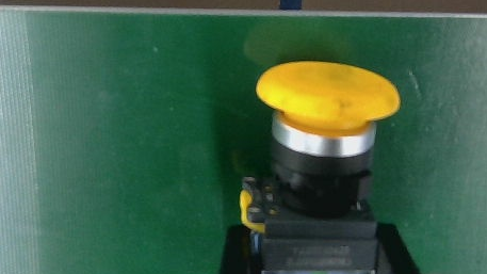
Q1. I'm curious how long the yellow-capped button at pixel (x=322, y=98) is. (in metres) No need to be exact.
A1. 0.04

